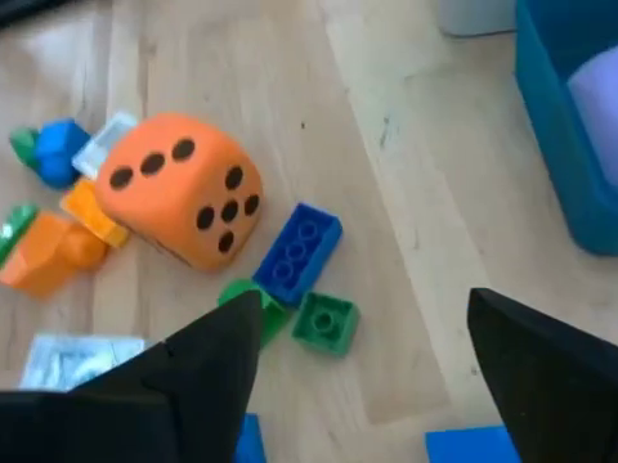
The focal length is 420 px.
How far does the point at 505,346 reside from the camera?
0.085 m

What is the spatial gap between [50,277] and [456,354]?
0.304 m

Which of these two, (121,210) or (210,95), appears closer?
(121,210)

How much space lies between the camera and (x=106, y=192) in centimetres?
26.1

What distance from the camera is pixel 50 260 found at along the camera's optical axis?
1.046 feet

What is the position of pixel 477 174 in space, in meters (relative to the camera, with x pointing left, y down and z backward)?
(-0.118, -0.040, -0.286)

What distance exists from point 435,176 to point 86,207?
27.5 cm

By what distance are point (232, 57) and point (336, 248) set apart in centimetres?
24.3

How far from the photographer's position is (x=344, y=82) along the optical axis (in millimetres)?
358

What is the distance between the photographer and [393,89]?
340 millimetres

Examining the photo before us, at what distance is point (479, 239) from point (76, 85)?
0.448m

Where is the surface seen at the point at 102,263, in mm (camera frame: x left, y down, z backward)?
(167, 26, -340)

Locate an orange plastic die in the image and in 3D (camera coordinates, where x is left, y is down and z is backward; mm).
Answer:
(178, 183), at (77, -29, -248)

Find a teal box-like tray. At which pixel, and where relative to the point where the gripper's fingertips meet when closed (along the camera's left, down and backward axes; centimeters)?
(580, 181), offset (-13.1, -4.6, -10.6)

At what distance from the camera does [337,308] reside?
10.00 inches

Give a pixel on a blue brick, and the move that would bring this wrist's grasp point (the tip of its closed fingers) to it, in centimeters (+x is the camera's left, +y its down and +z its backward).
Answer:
(299, 251), offset (2.1, -0.6, -16.7)

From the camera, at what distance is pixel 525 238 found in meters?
0.257

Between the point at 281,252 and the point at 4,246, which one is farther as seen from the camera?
the point at 4,246

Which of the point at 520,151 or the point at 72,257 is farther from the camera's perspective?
the point at 72,257

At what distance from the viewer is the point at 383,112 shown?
33.2 cm
